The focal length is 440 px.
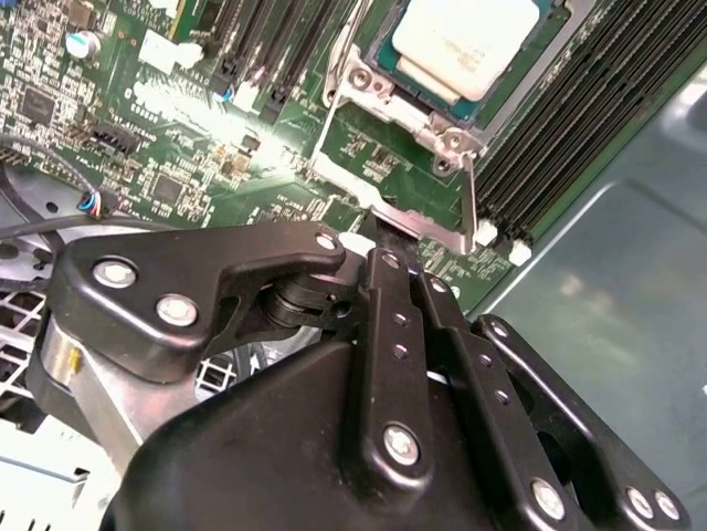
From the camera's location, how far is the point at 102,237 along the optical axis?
76 millimetres

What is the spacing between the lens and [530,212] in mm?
201

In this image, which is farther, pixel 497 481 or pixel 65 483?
pixel 65 483

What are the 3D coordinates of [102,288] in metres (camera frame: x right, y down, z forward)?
(-0.038, 0.004, 0.066)

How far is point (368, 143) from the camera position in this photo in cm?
18.8

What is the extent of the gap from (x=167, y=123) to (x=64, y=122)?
4.3 cm

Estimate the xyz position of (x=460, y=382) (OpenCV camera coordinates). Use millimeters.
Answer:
(22, 24, 90)

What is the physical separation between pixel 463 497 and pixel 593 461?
0.04 m

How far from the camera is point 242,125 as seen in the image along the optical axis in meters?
0.18

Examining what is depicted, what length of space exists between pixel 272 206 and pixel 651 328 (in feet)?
0.51

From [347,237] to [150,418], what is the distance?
0.09 meters

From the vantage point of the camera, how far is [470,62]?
16.4 centimetres

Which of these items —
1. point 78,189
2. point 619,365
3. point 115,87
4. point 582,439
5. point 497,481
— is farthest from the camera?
point 78,189

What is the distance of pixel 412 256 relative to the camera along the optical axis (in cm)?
14.1

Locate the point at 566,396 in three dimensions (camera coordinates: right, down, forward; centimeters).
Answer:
(5.2, 3.2, 10.5)

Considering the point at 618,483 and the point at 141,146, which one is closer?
the point at 618,483

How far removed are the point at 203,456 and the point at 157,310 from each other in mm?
25

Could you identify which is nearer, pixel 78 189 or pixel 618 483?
pixel 618 483

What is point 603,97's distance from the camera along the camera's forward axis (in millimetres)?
177

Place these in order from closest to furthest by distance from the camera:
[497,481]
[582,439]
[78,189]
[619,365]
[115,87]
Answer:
[497,481] → [582,439] → [619,365] → [115,87] → [78,189]

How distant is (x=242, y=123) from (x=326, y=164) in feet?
0.13

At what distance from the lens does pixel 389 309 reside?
96 mm

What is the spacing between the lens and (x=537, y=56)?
16.9 centimetres
